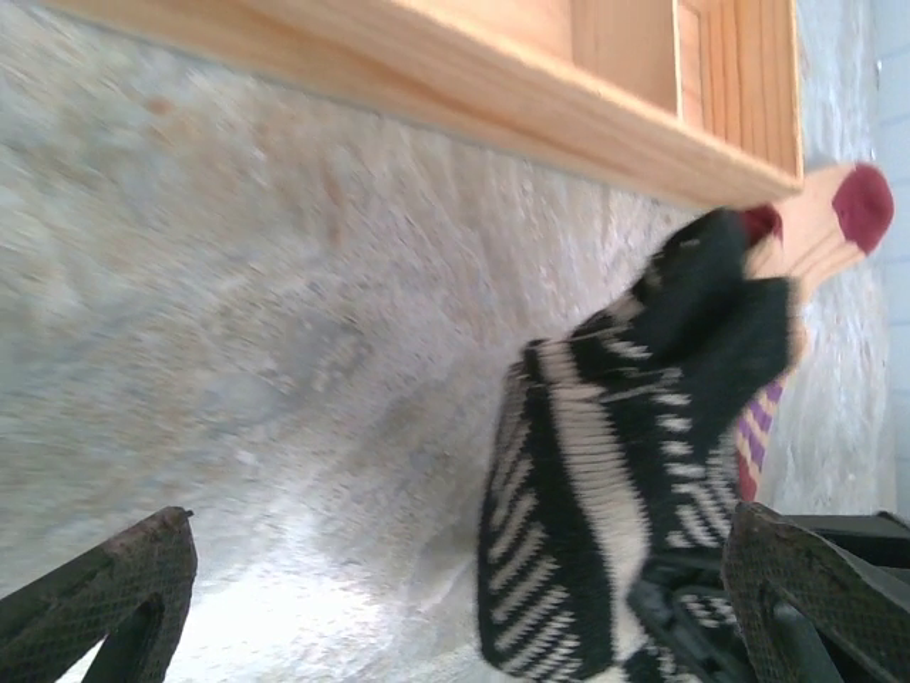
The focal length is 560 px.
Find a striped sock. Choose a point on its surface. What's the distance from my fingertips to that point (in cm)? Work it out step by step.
Where the fingertips would meet: pixel (461, 536), depth ≈ 9.6 cm
Striped sock: pixel (613, 483), depth ≈ 11.3 cm
Ahead = object depth − fingertip depth = 11.3 − 9.6 = 1.7 cm
Right of the fingertips ≈ 3.1 cm
Down from the fingertips ≈ -0.5 cm
Total distance = √(ahead² + right² + down²) = √(1.7² + 3.1² + (-0.5)²) = 3.6 cm
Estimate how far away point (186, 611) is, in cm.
9.4
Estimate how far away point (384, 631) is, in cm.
17.3
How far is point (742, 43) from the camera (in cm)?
28.7
